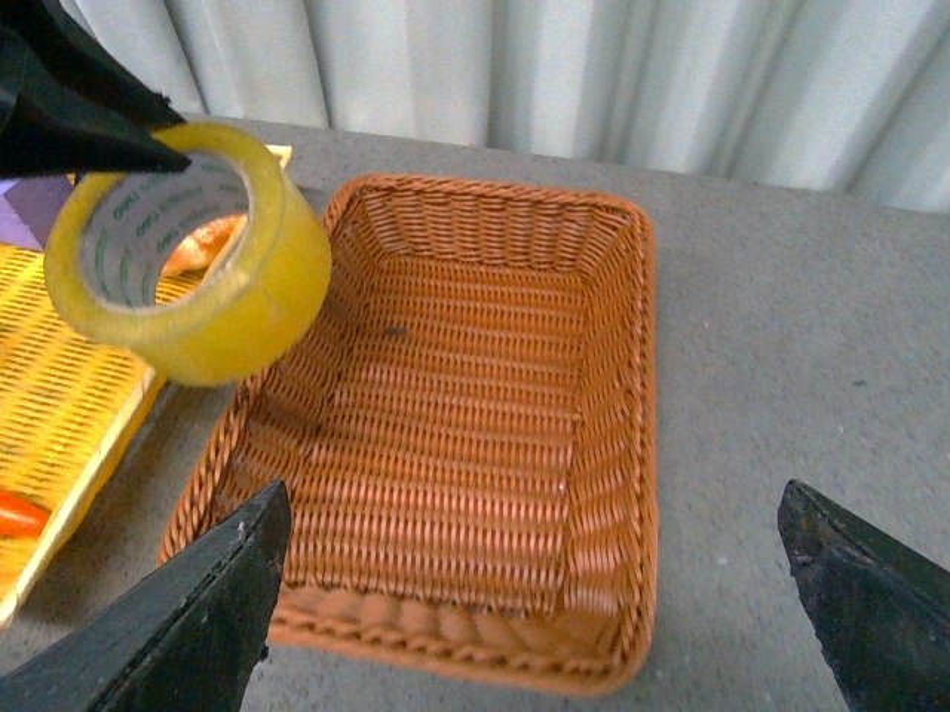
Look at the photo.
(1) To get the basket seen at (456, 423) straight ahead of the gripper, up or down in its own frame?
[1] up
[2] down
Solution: [2]
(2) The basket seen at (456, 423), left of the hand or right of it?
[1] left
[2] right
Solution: [1]
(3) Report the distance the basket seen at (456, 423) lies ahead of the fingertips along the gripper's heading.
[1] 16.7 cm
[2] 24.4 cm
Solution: [2]
